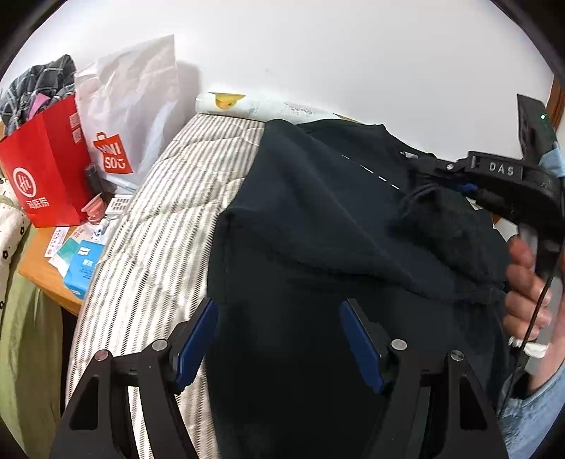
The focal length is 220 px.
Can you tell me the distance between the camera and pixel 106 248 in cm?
15.4

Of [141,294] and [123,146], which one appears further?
[123,146]

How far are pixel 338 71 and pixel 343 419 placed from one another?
0.511m

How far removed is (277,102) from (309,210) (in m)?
0.268

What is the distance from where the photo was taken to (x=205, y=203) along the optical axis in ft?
0.690

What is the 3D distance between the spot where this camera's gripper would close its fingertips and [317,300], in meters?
0.047

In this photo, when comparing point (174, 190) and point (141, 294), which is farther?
point (174, 190)

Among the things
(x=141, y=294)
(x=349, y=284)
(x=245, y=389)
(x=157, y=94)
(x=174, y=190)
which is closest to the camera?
(x=245, y=389)

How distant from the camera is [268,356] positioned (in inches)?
5.34

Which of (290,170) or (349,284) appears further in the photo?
(290,170)

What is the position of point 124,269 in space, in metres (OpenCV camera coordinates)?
(-0.130, 0.021, 0.148)

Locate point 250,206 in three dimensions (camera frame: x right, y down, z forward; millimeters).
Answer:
(-24, -33, 182)

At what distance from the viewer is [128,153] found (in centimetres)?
29.6

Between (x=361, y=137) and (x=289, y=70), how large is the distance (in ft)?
0.633

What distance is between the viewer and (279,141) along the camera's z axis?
0.262 metres

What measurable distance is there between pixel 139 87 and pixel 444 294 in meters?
0.523

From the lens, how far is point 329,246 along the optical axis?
0.188 metres

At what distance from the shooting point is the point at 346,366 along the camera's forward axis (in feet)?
0.461

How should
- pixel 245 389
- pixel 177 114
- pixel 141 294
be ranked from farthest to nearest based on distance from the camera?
pixel 177 114
pixel 141 294
pixel 245 389

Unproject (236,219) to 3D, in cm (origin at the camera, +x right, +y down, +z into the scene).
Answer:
(-3.5, -2.2, 18.0)

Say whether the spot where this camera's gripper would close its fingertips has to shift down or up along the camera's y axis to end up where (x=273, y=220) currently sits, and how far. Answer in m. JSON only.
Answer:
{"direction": "up", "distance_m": 0.055}

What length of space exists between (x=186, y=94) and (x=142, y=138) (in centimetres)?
12.2

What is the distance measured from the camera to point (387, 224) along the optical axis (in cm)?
22.6

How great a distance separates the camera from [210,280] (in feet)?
0.513

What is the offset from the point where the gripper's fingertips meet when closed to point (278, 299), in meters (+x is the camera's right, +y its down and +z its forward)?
(0.000, 0.006, 0.027)

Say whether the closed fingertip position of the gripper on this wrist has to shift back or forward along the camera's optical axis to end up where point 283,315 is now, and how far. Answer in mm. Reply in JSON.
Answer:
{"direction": "forward", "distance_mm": 22}

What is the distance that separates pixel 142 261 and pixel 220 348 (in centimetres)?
9.8
